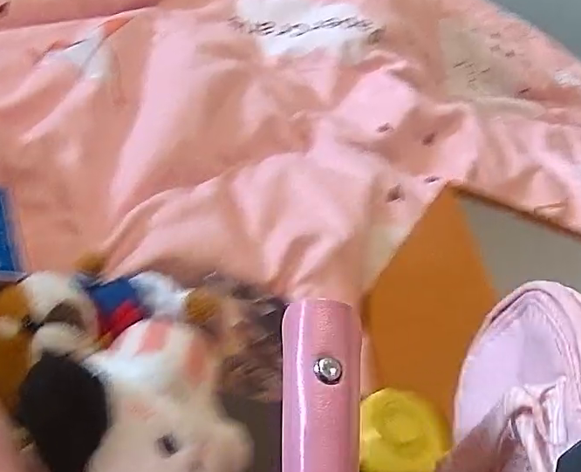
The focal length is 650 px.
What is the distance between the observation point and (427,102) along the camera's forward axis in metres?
0.672

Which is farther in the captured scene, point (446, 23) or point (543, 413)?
point (446, 23)

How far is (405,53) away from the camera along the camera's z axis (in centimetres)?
74.7

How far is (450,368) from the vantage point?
341 mm

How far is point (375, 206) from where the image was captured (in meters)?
0.490

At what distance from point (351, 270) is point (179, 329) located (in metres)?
0.190

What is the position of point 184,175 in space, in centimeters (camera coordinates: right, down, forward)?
(-7.3, -4.2, 44.4)

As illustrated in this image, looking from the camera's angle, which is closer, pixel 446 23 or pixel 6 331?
pixel 6 331

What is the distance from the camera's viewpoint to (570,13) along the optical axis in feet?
6.575

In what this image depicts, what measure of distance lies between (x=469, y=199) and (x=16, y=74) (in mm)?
343

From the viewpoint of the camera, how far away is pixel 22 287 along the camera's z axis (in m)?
0.274

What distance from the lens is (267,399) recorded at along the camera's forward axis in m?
0.334

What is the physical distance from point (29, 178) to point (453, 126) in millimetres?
464

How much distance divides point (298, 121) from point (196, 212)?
0.198m

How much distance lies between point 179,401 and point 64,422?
0.153 feet

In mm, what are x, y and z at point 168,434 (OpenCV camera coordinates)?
(-43, 68, 217)

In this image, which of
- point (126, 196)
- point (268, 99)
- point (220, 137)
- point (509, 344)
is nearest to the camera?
point (509, 344)

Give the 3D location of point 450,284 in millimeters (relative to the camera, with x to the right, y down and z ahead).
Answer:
(91, 27, 363)

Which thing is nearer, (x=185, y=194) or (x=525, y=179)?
(x=185, y=194)

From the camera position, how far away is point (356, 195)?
0.484m

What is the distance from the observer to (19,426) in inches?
7.82

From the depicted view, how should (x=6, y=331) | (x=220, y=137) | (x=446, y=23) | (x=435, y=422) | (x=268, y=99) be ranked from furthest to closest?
(x=446, y=23) > (x=268, y=99) > (x=220, y=137) > (x=435, y=422) > (x=6, y=331)

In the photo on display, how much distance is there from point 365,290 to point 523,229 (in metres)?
0.119
